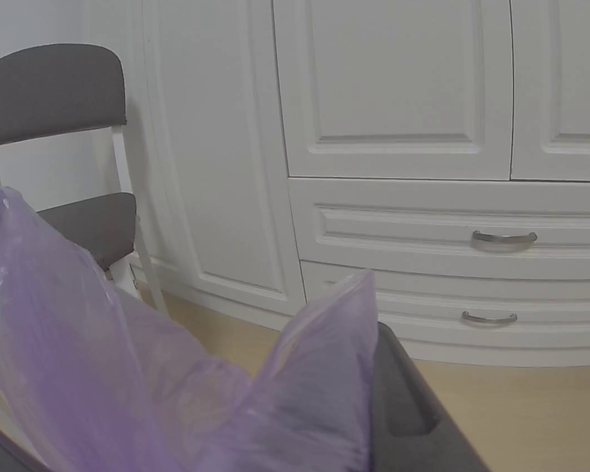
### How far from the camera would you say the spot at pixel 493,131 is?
0.348 m

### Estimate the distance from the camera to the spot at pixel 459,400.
0.514 m

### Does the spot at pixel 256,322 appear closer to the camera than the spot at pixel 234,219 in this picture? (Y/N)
N

